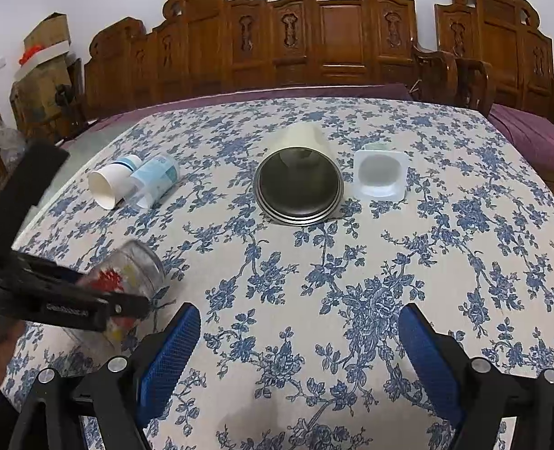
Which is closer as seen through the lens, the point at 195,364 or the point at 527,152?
the point at 195,364

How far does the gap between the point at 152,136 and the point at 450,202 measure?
2.130 feet

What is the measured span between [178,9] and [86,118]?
3.505 ft

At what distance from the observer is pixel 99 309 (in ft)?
0.450

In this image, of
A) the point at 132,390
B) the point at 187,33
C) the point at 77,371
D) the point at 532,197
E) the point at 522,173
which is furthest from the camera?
the point at 187,33

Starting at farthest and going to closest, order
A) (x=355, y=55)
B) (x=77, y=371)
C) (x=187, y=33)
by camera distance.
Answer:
(x=187, y=33)
(x=355, y=55)
(x=77, y=371)

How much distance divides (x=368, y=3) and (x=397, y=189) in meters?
1.202

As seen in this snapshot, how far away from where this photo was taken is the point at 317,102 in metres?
0.631

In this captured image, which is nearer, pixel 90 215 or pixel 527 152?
pixel 90 215

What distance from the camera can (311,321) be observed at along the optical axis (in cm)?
21.7

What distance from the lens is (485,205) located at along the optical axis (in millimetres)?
288

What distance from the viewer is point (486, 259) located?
22.7cm

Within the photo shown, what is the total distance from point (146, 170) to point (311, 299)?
0.283 metres

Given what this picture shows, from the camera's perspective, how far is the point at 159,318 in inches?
9.30

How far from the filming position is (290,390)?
175 millimetres

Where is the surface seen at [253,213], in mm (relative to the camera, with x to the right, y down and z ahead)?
(-28, -13, 331)

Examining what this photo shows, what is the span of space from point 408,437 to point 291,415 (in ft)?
0.273

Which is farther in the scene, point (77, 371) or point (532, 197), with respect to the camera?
point (532, 197)

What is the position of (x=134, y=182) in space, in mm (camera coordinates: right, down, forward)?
(-198, -59, 348)

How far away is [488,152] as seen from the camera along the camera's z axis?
38.9cm

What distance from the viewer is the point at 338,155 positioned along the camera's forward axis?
0.415 meters

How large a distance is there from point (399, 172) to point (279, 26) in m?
1.221

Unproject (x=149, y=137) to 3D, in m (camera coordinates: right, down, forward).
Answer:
(-0.322, -0.217, 0.623)
